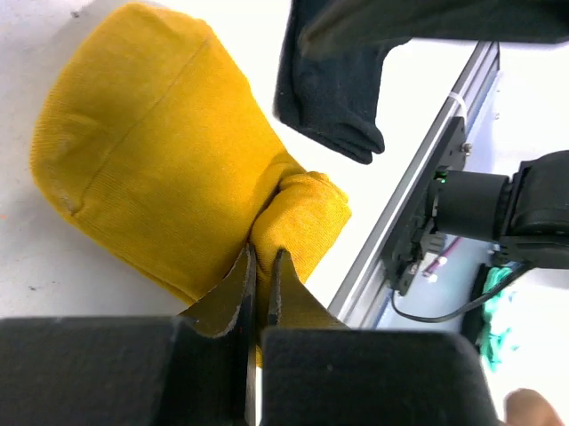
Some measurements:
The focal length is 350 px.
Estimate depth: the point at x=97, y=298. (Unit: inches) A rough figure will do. 5 in.
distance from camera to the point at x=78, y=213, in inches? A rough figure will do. 4 in.
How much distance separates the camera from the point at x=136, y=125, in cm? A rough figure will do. 11 cm.
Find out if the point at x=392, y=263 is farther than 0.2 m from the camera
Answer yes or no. Yes.
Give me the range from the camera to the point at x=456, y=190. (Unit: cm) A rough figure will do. 31 cm.
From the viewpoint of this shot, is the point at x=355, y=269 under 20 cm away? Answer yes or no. No.
